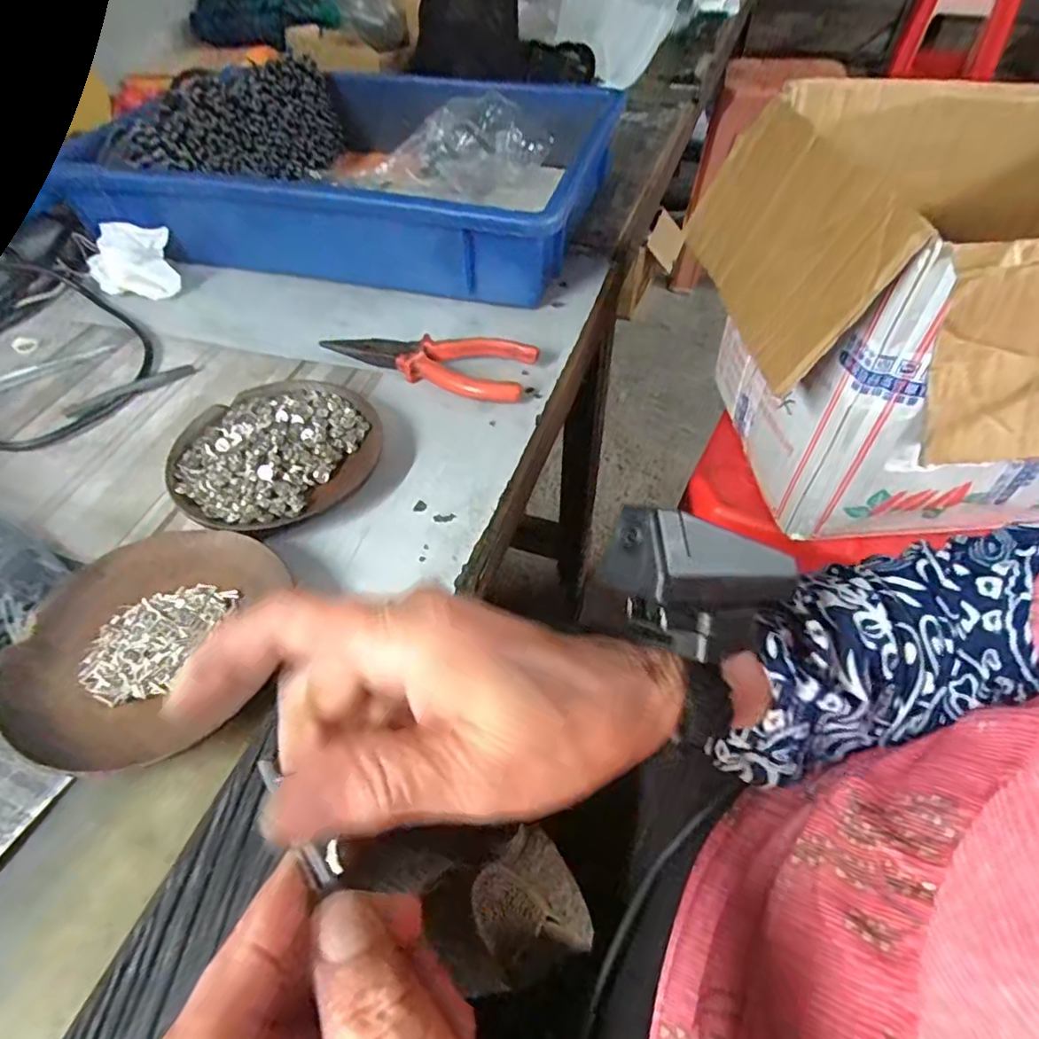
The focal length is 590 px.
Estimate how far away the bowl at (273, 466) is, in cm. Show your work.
Edge pixels: (171, 498), (377, 412)
Actual size across the view ≈ 12.7 cm
Apparent size = √((377 - 171)² + (498 - 412)²) = 223 px
Depth = focal length × actual size / apparent size = 590 × 12.7 / 223 = 33.6 cm
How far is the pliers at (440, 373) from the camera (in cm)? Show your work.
Edge pixels: (319, 342), (539, 358)
Actual size across the view ≈ 14.6 cm
Apparent size = √((539 - 319)² + (358 - 342)²) = 221 px
Depth = focal length × actual size / apparent size = 590 × 14.6 / 221 = 39.0 cm
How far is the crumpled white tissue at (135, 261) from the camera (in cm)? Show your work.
Edge pixels: (89, 273), (179, 273)
Actual size across the view ≈ 7.0 cm
Apparent size = 179 - 89 = 90 px
Depth = focal length × actual size / apparent size = 590 × 7.0 / 90 = 45.9 cm
